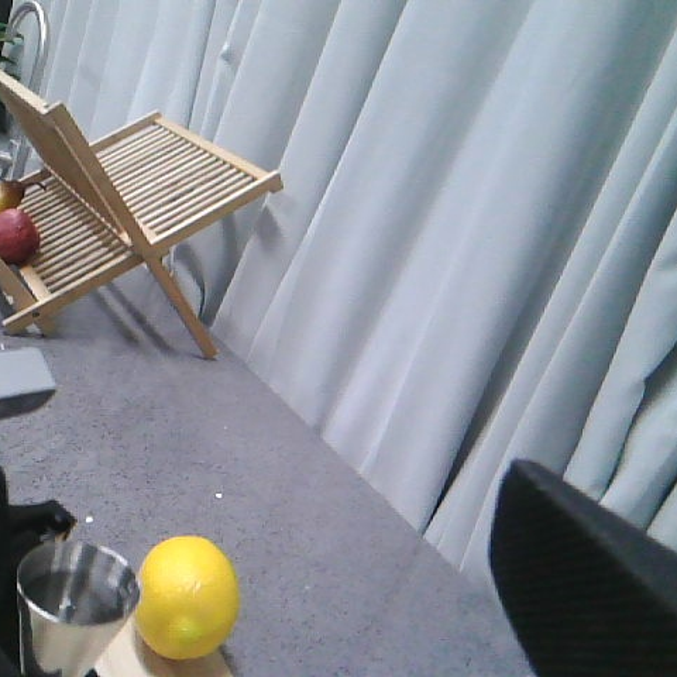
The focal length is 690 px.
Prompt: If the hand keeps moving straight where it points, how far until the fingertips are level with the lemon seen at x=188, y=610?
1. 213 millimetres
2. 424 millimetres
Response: 1

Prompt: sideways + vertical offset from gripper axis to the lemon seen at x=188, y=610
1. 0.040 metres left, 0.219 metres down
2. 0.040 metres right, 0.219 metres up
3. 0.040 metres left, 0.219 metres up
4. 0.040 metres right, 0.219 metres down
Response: 1

